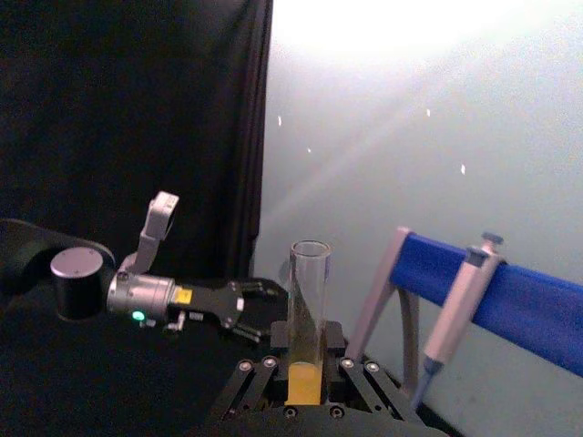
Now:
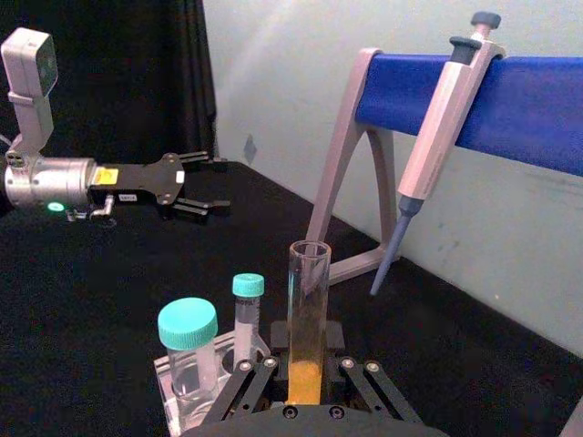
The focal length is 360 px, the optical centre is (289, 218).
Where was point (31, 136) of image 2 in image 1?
[140, 261]
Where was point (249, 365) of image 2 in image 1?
on the gripper
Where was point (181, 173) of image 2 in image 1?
[241, 301]
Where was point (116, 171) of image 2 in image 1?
[190, 292]
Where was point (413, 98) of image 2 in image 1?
[437, 276]
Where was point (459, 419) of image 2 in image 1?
out of view
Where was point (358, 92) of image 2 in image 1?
[394, 260]
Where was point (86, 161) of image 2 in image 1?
[171, 282]
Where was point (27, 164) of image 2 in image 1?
[129, 279]
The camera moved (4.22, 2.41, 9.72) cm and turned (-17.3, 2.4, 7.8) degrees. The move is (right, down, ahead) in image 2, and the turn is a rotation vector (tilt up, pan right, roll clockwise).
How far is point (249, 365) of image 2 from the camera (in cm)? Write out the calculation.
Same point in image 1: it moves with the camera, so can't triangulate
Depth by eye ≈ 13.4 cm
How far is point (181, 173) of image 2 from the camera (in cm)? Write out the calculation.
Same point in image 1: (241, 301)
Lens distortion: small
Corrected for the turn = (241, 301) rotated by (17.3, -2.4, -7.8) degrees = (231, 198)
Shift in x = 231 - 181 = 50 px
Pixels from centre = 231 - 289 = -58 px
Depth = (focal length * move right - pixels from centre * move ahead) / shift = (360 * 4.22 - (-58) * 9.72) / 50 = (1519.2 - (-563.76)) / 50 = 2082.96 / 50 = 41.7 cm
